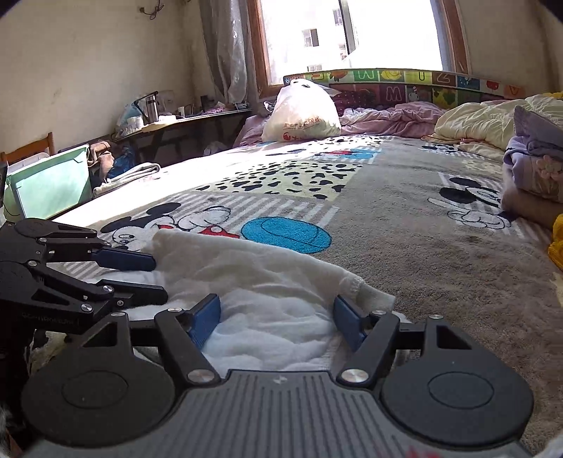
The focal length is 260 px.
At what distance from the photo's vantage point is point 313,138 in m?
1.097

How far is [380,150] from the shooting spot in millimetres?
767

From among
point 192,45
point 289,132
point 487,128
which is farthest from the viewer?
point 192,45

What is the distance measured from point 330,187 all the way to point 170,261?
31.8 cm

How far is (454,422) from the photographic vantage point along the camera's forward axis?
33 mm

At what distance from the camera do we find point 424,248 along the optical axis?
237 mm

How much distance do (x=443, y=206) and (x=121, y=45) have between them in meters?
2.303

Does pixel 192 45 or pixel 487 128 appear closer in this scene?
pixel 487 128

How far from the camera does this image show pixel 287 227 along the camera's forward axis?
31.1 cm

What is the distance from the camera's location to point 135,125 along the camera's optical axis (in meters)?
1.341

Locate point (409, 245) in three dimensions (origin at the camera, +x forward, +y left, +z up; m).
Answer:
(0.246, -0.134, -0.007)

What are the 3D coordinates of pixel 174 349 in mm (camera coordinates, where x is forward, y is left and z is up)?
(63, 28, -30)

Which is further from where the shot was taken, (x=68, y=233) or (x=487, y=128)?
(x=487, y=128)

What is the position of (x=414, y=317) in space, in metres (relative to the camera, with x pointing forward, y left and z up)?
(0.160, -0.095, -0.055)

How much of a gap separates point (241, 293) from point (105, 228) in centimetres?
38.1

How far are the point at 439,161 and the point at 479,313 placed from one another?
0.555 metres

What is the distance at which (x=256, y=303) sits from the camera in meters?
0.135

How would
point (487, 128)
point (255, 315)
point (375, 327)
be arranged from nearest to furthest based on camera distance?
point (375, 327) → point (255, 315) → point (487, 128)

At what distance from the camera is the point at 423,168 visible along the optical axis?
51.2 centimetres

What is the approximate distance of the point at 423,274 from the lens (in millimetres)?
201

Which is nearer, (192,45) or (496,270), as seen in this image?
(496,270)

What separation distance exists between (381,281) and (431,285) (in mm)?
44

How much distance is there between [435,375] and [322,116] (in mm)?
1179
